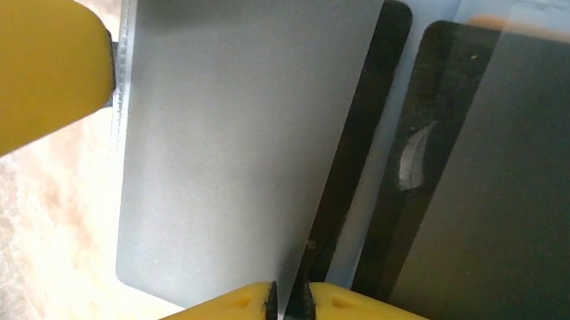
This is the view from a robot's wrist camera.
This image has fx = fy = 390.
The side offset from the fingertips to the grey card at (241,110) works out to 11 millimeters left.
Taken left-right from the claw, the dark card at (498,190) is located 34 millimeters right.
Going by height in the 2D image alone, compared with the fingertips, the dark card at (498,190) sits higher.
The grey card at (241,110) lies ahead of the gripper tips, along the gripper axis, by 13 millimeters.
